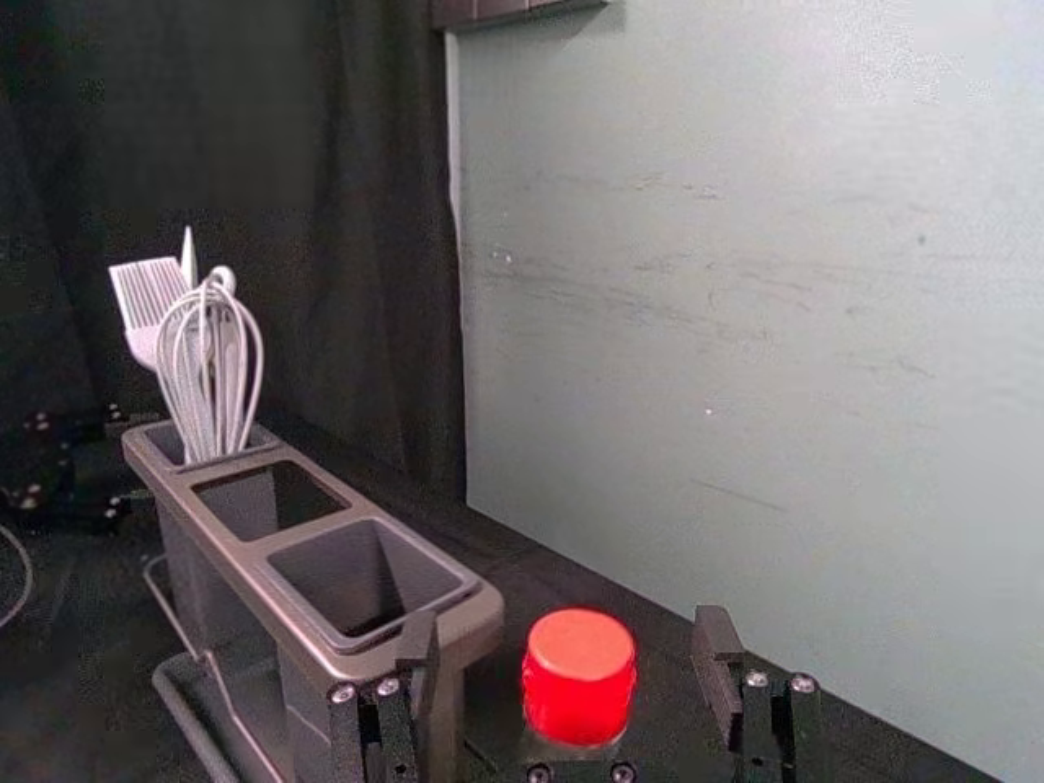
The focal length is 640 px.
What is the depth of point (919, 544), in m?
0.626
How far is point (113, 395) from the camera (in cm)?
81.8
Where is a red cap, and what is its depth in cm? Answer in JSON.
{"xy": [579, 674], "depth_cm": 17.1}
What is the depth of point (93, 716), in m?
0.357
